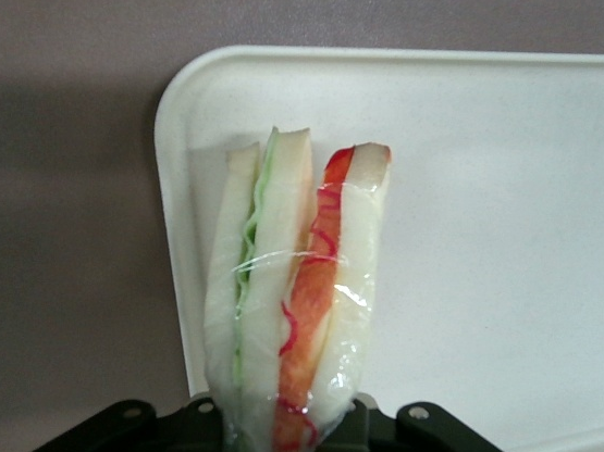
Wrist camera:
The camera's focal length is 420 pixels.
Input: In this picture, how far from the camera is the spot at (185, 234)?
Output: Close to 0.179 metres.
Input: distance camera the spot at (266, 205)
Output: It's 0.120 metres away.
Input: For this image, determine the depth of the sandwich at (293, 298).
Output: The camera is 0.107 metres from the sandwich at (293, 298).
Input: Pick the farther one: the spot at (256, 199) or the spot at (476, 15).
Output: My answer is the spot at (476, 15).
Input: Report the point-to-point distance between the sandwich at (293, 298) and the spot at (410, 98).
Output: roughly 0.117 metres
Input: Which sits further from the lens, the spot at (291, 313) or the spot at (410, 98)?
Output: It's the spot at (410, 98).
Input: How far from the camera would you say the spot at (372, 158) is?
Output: It's roughly 0.124 metres from the lens.
